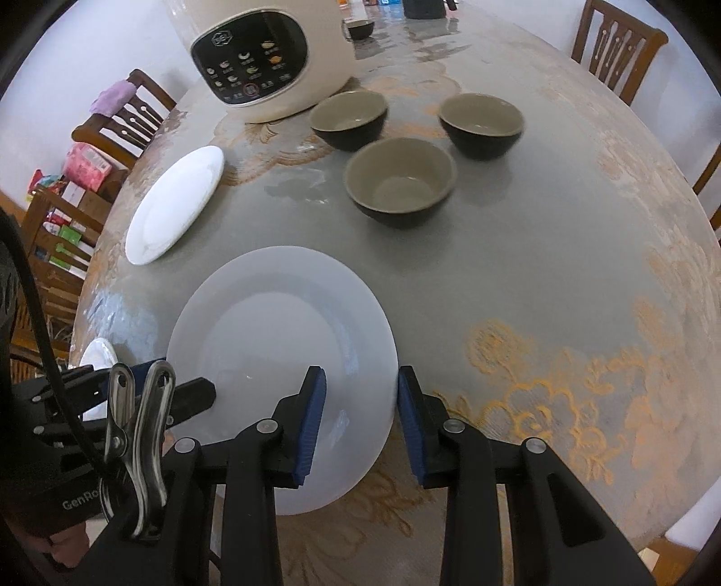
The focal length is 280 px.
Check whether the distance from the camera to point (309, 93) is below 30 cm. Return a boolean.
True
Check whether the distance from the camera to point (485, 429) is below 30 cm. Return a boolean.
True
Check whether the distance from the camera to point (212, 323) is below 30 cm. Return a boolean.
True
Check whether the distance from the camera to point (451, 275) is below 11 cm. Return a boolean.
False
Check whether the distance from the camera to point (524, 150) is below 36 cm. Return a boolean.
True
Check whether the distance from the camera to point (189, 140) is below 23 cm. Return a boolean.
False
